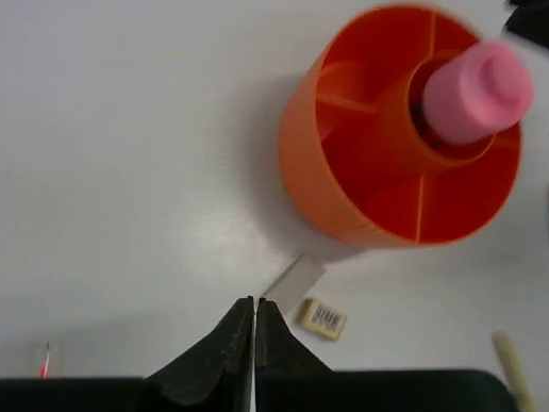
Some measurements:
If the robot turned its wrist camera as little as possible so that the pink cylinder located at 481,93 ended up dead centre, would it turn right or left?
right
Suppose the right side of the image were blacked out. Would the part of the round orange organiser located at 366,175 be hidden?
yes
